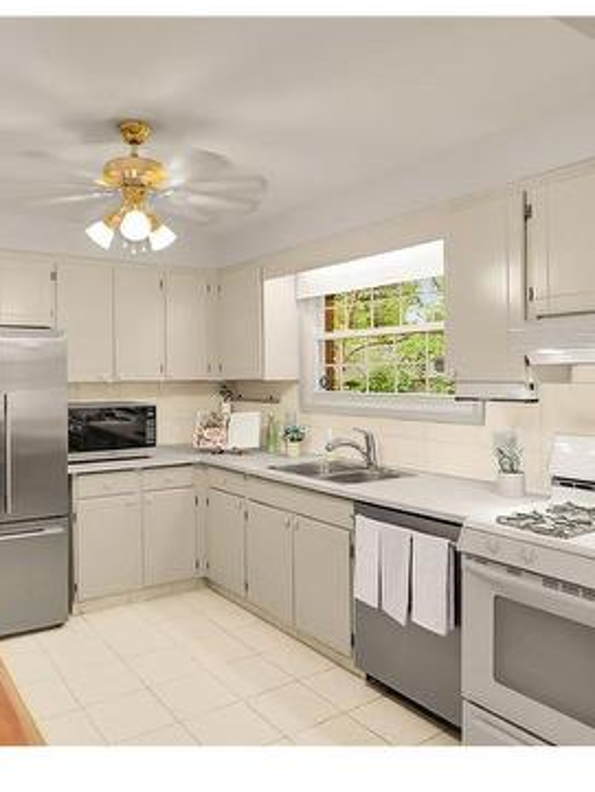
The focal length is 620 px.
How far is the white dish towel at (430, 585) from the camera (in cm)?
237.7
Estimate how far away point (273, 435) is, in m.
4.182
